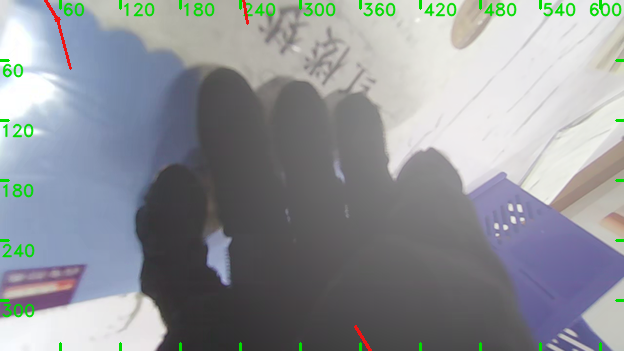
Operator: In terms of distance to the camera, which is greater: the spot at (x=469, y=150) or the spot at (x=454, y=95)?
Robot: the spot at (x=469, y=150)
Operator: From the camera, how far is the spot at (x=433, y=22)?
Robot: 12.0 cm
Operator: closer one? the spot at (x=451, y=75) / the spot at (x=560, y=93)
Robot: the spot at (x=451, y=75)
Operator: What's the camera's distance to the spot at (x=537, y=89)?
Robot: 22.8 cm
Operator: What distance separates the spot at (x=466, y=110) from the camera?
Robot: 18.3 cm
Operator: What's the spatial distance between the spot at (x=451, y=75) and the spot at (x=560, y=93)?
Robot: 20.9 cm
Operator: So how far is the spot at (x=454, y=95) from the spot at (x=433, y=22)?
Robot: 5.9 cm
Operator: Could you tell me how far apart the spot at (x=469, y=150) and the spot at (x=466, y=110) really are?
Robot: 5.5 cm
